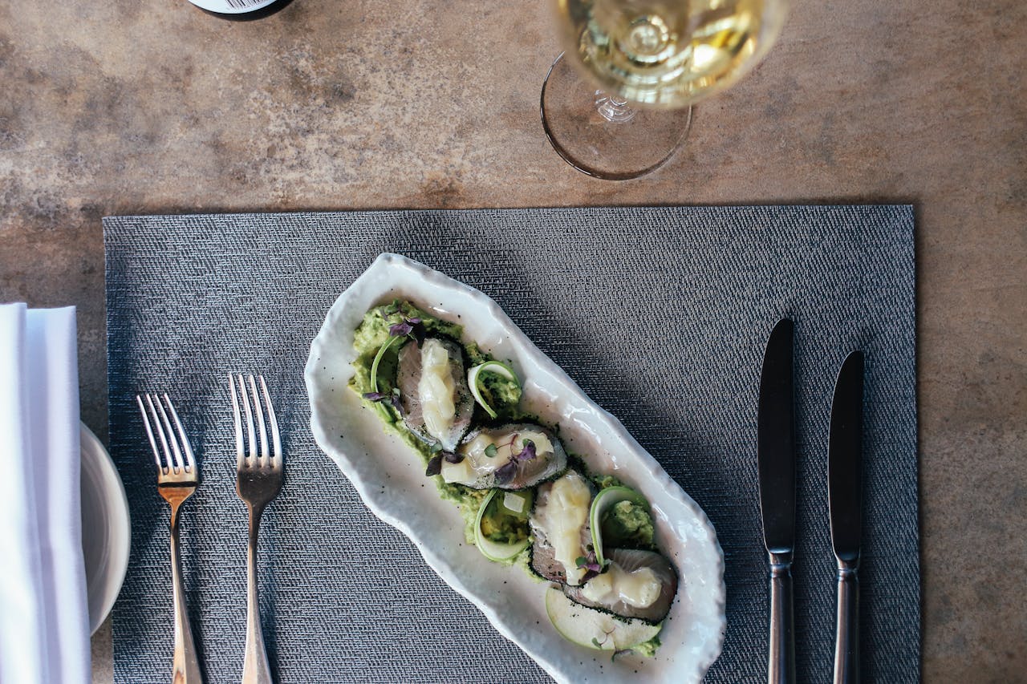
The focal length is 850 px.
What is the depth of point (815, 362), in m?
0.486
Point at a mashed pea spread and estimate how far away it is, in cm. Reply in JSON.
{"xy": [506, 452], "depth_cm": 44.2}
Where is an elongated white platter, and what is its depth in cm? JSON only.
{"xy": [444, 522], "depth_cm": 47.1}
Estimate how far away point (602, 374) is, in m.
0.488
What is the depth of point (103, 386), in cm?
49.7
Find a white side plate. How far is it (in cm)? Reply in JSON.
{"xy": [102, 528], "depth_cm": 46.3}
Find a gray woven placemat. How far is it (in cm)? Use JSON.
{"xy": [603, 329], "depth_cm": 48.8}
